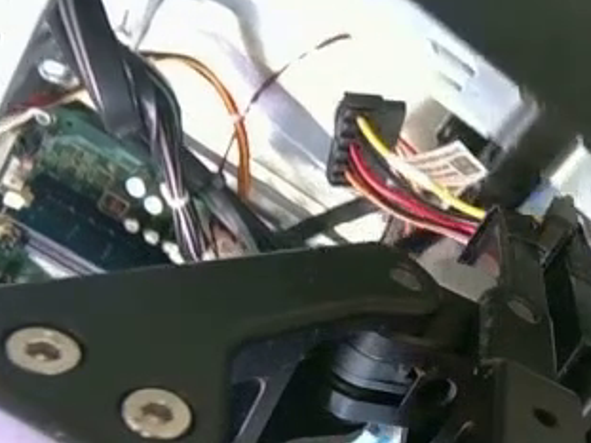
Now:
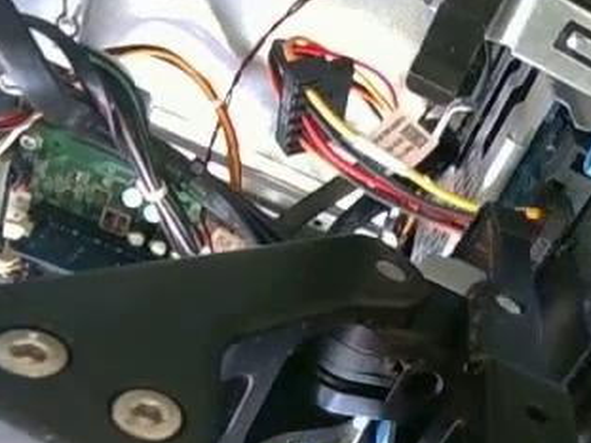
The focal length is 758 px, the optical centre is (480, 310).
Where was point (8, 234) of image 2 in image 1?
[9, 203]
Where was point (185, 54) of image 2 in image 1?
[213, 66]
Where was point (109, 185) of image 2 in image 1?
[113, 169]
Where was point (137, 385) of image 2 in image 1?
on the gripper
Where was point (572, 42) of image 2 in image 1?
out of view
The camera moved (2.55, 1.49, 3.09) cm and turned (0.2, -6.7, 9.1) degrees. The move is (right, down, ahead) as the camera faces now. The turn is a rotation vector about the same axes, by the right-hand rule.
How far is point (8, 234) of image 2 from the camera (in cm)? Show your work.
Match in image 1: (9, 203)
Lens distortion: too large to triangulate
Depth by eye ≈ 28.9 cm
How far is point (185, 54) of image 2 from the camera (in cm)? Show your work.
Match in image 1: (213, 66)
Lens distortion: small
Without the rotation = (213, 66) rotated by (-0.2, 6.7, -9.1) degrees = (276, 114)
Disparity in x = 276 − 185 = 91 px
Pixels from centre = 276 − 480 = -204 px
Depth = (focal length × move right − pixels from centre × move ahead) / disparity = (758 × 2.55 − (-204) × 3.09) / 91 = (1932.9 − (-630.36)) / 91 = 2563.26 / 91 = 28.2 cm
